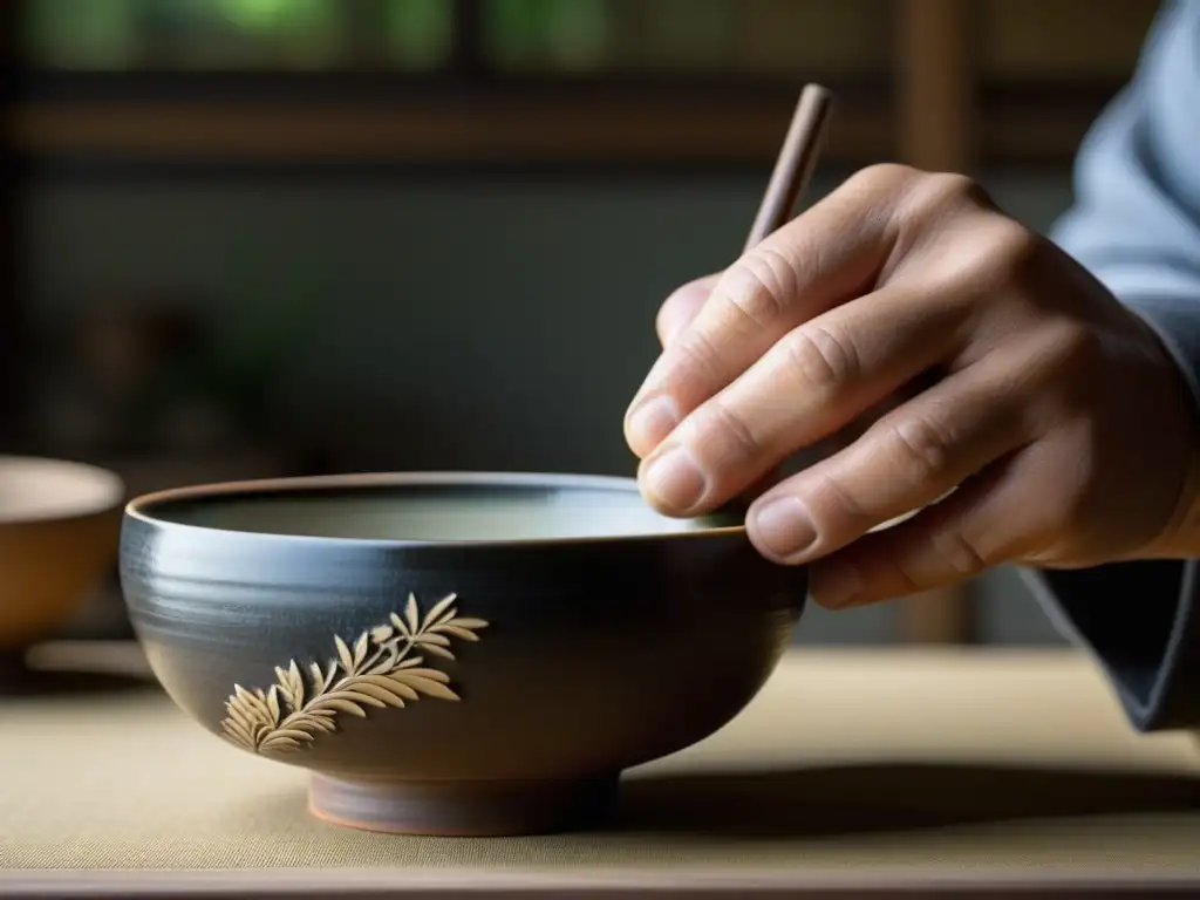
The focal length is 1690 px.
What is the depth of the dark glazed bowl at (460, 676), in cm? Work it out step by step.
Opposite edges: (124, 603), (805, 603)
Actual size ≈ 21.3 cm
Apparent size = 805 - 124 = 681 px
Depth = focal length * actual size / apparent size = 1690 * 21.3 / 681 = 52.9 cm
